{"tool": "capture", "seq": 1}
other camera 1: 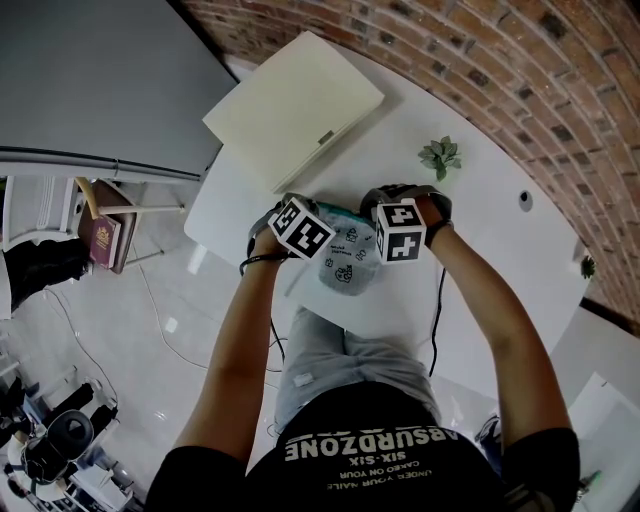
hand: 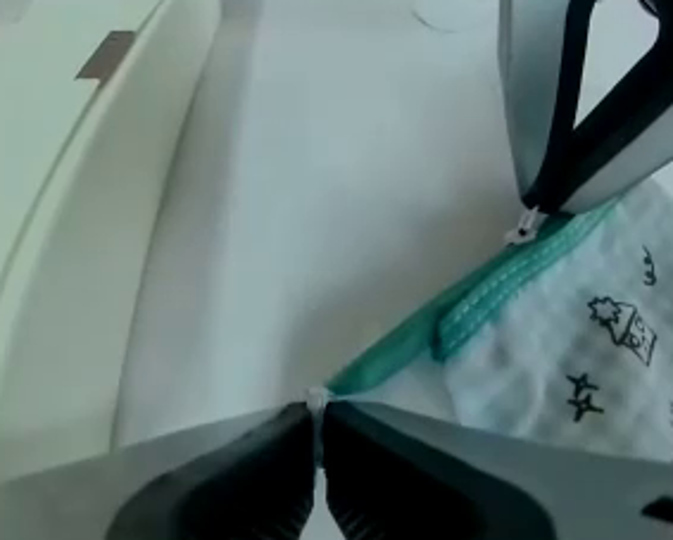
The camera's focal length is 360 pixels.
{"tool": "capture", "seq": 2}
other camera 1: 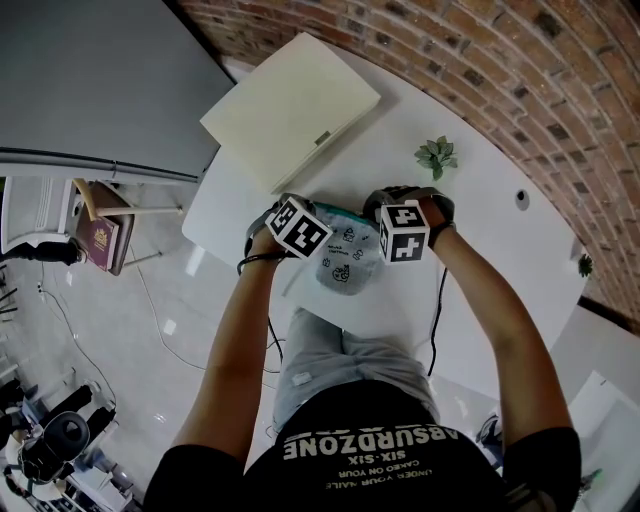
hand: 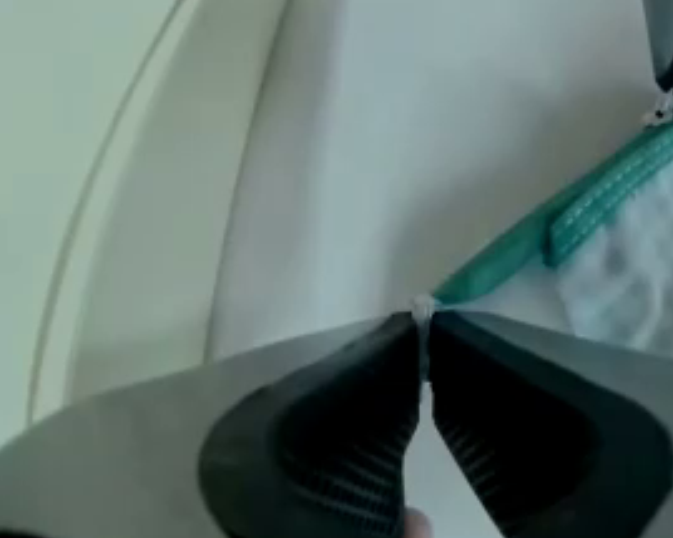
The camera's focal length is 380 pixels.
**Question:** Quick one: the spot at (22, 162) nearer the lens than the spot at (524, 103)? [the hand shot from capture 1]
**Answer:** yes

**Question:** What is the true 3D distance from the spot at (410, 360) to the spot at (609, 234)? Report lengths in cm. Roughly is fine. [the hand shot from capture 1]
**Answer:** 10 cm

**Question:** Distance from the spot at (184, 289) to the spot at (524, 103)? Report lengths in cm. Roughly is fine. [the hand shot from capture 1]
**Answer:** 14 cm

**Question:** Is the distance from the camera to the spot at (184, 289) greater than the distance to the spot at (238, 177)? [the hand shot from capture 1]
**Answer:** no

